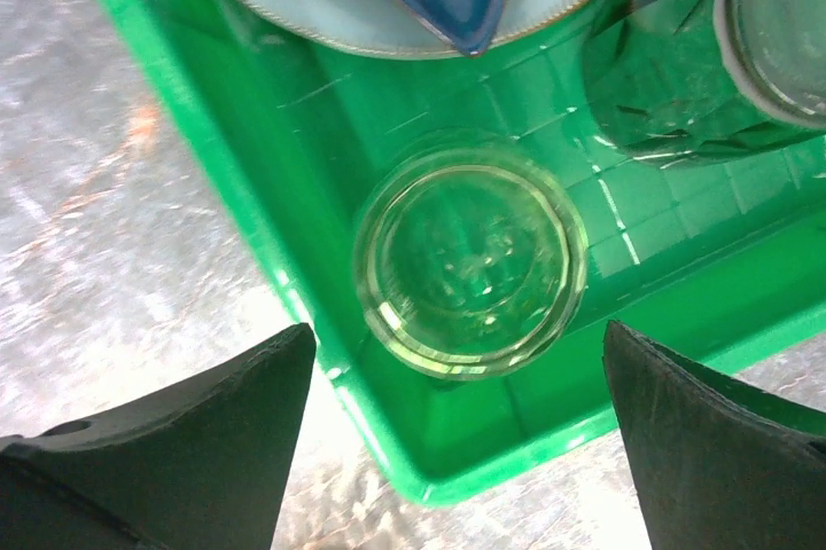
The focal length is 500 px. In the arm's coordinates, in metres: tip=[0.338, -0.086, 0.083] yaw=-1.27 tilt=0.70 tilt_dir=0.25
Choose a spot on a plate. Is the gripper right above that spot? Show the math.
Plate: at (368, 28)
Where the gripper would land: (457, 333)
Gap right in the picture ~ -0.030 m
Gap up in the picture ~ 0.100 m
Picture right, in the arm's axes = (cos(yaw), sin(yaw)) = (cos(-1.27), sin(-1.27)) = (0.296, -0.955)
Picture up, in the arm's axes = (-sin(yaw), cos(yaw)) = (0.955, 0.296)
Move = gap right * picture right + gap up * picture up = -0.030 * (0.296, -0.955) + 0.100 * (0.955, 0.296) = (0.087, 0.058) m
Goal = tip + move = (0.338, -0.086) + (0.087, 0.058) = (0.425, -0.028) m
Length of the move = sqrt(0.087**2 + 0.058**2) = 0.105 m
Lined up (within 0.02 m)? 0.105 >= 0.02, so no
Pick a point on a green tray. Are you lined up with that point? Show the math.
Green tray: at (749, 249)
Where the gripper would land: (457, 333)
Gap right in the picture ~ 0.133 m
Gap up in the picture ~ 0.015 m
Picture right, in the arm's axes = (cos(yaw), sin(yaw)) = (cos(-1.27), sin(-1.27)) = (0.296, -0.955)
Picture up, in the arm's axes = (-sin(yaw), cos(yaw)) = (0.955, 0.296)
Move = gap right * picture right + gap up * picture up = 0.133 * (0.296, -0.955) + 0.015 * (0.955, 0.296) = (0.054, -0.123) m
Goal = tip + move = (0.338, -0.086) + (0.054, -0.123) = (0.392, -0.209) m
Length of the move = sqrt(0.054**2 + (-0.123)**2) = 0.134 m
Lined up (within 0.02 m)? 0.134 >= 0.02, so no
